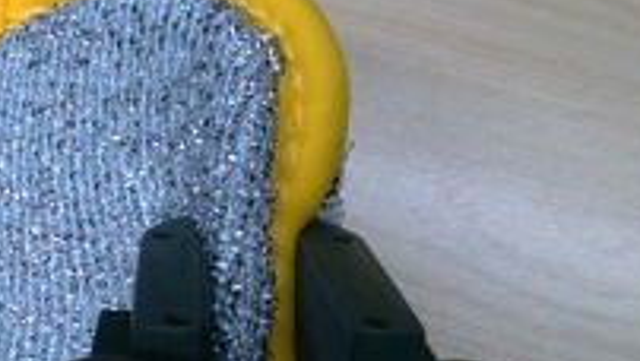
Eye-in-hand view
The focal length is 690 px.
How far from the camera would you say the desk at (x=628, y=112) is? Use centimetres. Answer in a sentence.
The depth of the desk at (x=628, y=112) is 16.9 cm.
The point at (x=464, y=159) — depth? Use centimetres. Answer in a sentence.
The camera sees the point at (x=464, y=159) at a depth of 16.6 cm.
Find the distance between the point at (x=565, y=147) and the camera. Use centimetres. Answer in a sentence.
The depth of the point at (x=565, y=147) is 16.6 cm.
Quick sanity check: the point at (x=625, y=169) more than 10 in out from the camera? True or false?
false
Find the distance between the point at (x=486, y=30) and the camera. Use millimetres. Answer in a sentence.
The estimated depth of the point at (x=486, y=30) from the camera is 176 mm.
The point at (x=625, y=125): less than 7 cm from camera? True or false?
false
